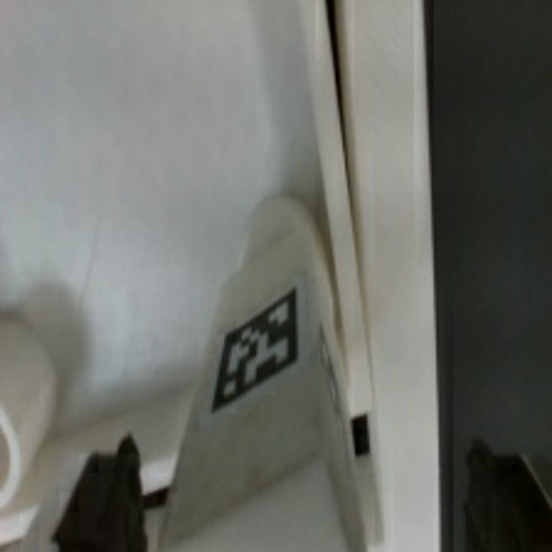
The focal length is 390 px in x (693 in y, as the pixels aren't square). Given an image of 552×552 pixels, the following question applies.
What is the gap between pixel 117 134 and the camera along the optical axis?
0.454ft

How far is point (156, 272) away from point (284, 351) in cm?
8.1

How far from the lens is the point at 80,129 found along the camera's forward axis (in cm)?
13.8

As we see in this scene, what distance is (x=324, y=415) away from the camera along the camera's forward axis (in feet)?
0.225

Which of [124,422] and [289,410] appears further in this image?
[124,422]

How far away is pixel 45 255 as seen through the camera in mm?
149

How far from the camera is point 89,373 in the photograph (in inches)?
6.28

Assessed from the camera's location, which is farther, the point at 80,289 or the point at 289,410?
the point at 80,289

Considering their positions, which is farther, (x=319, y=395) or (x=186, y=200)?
(x=186, y=200)

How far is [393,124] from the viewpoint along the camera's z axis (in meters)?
0.109

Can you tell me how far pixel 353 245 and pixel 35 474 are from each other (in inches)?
5.44

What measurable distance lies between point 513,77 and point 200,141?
4.32 inches

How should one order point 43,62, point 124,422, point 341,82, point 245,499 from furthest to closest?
point 124,422 > point 43,62 > point 341,82 > point 245,499

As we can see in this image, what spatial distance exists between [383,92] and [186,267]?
0.265ft

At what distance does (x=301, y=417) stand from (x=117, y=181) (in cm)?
10.3

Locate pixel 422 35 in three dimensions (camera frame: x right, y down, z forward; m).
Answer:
(0.038, -0.036, 0.105)

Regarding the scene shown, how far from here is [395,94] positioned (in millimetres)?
107

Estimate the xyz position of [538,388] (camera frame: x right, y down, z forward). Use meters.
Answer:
(0.106, 0.027, 0.161)

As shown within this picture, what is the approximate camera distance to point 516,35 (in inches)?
5.21

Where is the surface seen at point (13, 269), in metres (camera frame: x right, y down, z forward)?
(-0.103, 0.000, 0.150)

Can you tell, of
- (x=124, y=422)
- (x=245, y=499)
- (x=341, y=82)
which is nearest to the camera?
(x=245, y=499)

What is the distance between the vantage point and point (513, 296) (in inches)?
5.99

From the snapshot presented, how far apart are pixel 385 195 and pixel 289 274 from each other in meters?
0.032
